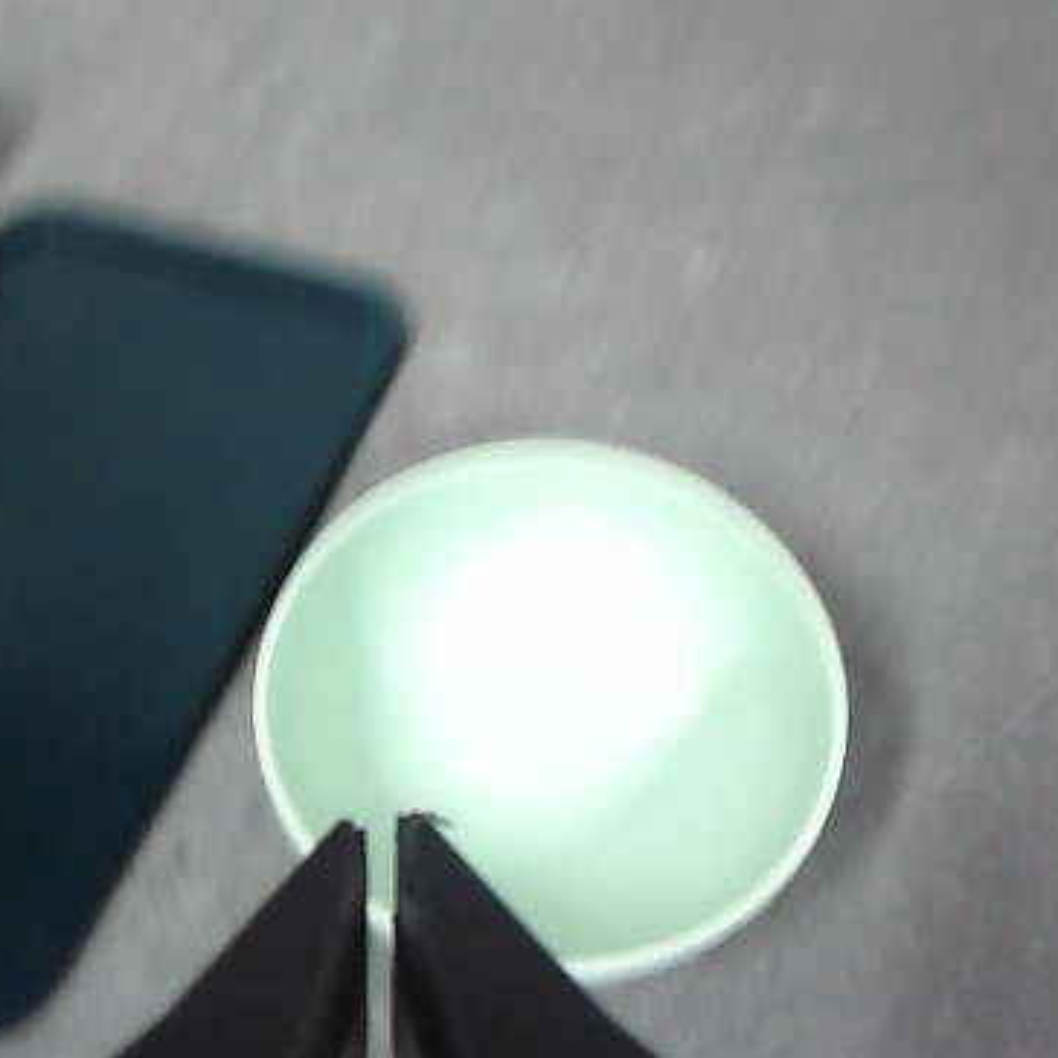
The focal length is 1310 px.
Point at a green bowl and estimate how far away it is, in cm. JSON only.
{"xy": [547, 646], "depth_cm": 36.9}
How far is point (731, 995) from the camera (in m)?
0.320
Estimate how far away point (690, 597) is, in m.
0.346
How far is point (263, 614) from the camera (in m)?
0.385
